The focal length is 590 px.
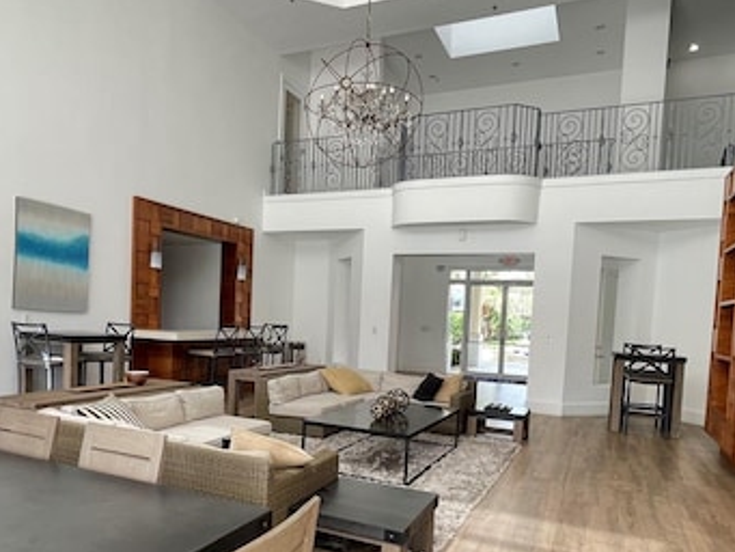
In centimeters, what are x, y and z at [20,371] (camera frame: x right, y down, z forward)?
(-349, 98, 561)

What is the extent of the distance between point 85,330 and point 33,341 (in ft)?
2.69

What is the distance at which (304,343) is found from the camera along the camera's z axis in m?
10.5

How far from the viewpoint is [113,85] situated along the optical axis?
6.87 m

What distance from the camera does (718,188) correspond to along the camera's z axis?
7.47 m

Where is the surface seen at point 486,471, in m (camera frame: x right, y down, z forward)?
(0.98, 1.64, 4.76)

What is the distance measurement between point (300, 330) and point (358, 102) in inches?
237

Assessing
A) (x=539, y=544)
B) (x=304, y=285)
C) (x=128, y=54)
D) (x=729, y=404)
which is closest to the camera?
(x=539, y=544)

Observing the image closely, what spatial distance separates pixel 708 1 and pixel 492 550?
9.01m

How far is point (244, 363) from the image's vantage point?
8.47m

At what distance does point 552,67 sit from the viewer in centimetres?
1151

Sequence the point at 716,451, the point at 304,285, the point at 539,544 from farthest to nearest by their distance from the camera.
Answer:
the point at 304,285
the point at 716,451
the point at 539,544

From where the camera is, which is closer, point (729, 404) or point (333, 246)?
point (729, 404)

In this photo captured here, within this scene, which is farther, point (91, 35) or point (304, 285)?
point (304, 285)

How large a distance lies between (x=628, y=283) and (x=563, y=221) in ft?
4.70

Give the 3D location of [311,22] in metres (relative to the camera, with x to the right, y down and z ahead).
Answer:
(-0.88, -3.72, 9.34)

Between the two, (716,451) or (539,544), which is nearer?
(539,544)

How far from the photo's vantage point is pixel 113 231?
688 centimetres

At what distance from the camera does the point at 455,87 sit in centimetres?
1243

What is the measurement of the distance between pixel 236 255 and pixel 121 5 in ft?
12.0

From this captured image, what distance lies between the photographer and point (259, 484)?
7.21ft

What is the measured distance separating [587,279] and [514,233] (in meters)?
1.20

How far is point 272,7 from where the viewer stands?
29.1 ft
